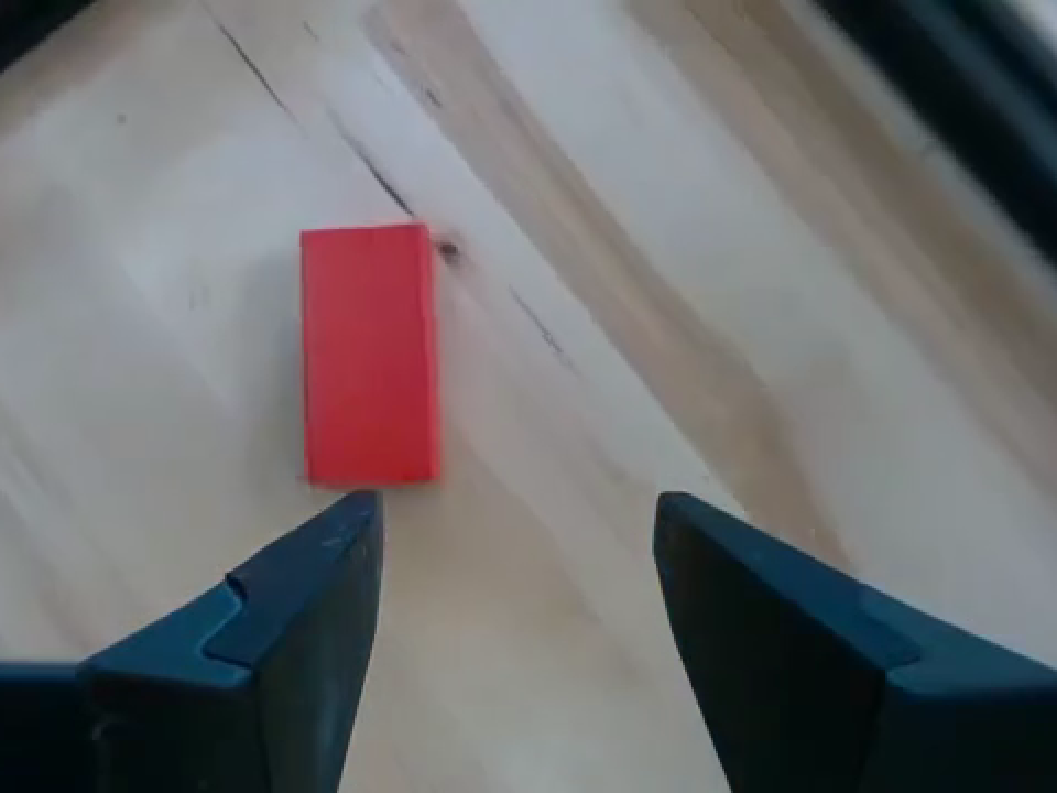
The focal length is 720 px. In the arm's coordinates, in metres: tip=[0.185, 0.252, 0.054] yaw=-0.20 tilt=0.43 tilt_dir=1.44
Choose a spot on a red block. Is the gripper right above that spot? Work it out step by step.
Red block: at (366, 265)
Where the gripper would land: (519, 503)
Gap right in the image ≈ -0.036 m
Gap up in the image ≈ 0.056 m
Image right, in the arm's axes = (cos(yaw), sin(yaw)) = (cos(-0.20), sin(-0.20)) = (0.980, -0.199)
Image up, in the arm's axes = (-sin(yaw), cos(yaw)) = (0.199, 0.980)
Move = gap right × image right + gap up × image up = -0.036 × (0.980, -0.199) + 0.056 × (0.199, 0.980) = (-0.024, 0.062) m
Goal = tip + move = (0.185, 0.252) + (-0.024, 0.062) = (0.161, 0.314) m
Length of the move = √((-0.024)² + 0.062²) = 0.066 m
Lined up (within 0.02 m)? 0.066 ≥ 0.02, so no
